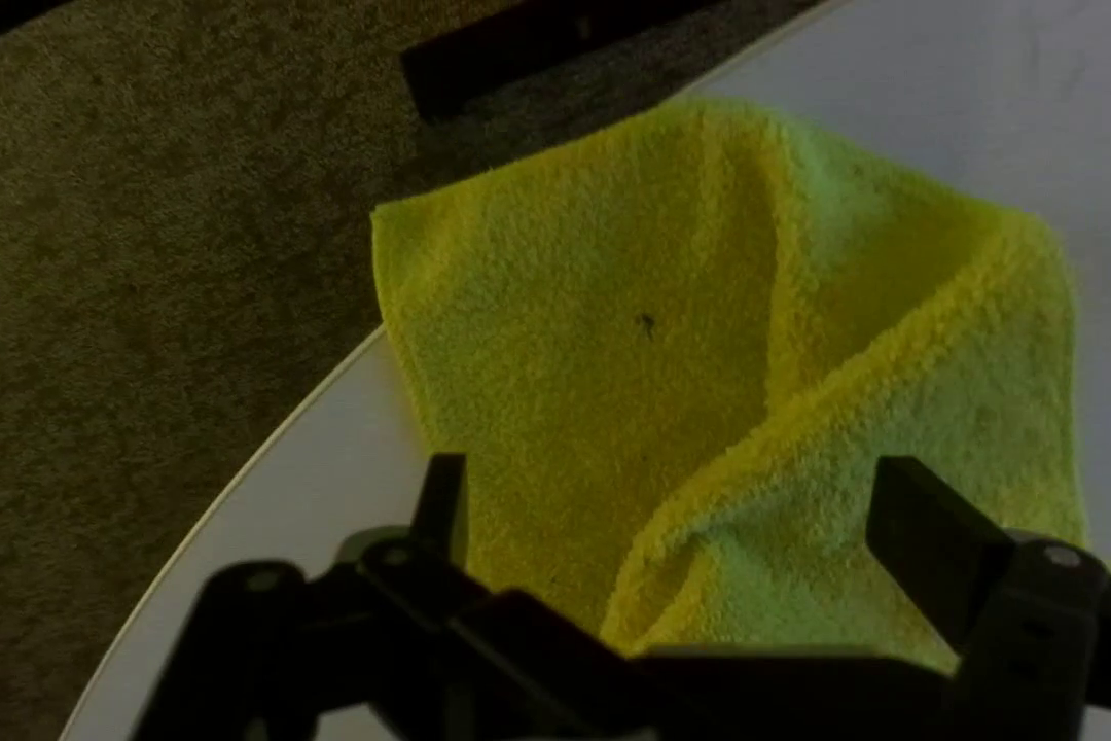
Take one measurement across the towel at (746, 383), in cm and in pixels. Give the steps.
True size ≈ 18.0 cm
Endpoints: (405, 383), (1070, 383)
Apparent size = 1070 - 405 = 665 px
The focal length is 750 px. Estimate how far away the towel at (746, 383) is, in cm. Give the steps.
Distance = focal length * true size / apparent size = 750 * 18.0 / 665 = 20.3 cm
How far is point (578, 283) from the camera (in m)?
0.228
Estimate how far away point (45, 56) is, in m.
1.068
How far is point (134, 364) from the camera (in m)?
1.157
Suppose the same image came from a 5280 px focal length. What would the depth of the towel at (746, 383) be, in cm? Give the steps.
Distance = focal length * true size / apparent size = 5280 * 18.0 / 665 = 142.9 cm
